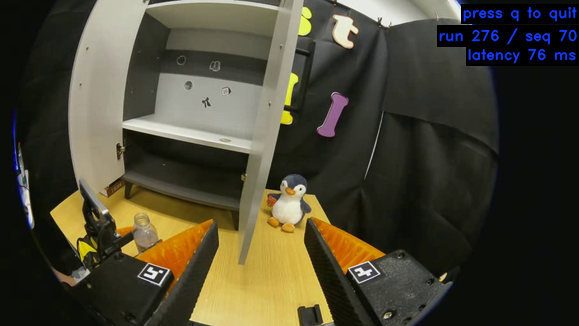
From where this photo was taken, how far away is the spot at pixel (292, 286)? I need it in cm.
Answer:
~40 centimeters
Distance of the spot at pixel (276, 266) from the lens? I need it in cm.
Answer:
~47 centimeters
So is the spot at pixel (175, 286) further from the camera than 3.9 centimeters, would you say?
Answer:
yes
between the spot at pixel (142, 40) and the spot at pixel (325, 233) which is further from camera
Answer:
the spot at pixel (142, 40)
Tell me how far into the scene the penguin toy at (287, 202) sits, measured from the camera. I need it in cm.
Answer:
~65 centimeters
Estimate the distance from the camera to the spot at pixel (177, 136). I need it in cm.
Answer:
~43 centimeters
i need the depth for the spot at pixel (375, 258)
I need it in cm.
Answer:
~9 centimeters
